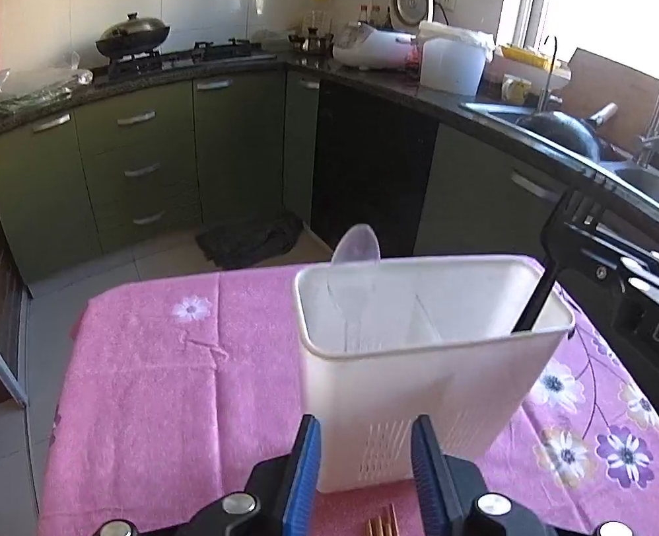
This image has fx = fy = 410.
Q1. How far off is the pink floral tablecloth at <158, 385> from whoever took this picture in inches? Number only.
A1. 12.9

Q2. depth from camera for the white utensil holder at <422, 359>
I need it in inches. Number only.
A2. 6.7

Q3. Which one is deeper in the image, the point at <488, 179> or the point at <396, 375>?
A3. point at <488, 179>

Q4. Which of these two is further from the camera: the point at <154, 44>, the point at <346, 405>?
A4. point at <154, 44>

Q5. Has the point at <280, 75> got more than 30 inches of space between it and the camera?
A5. Yes.

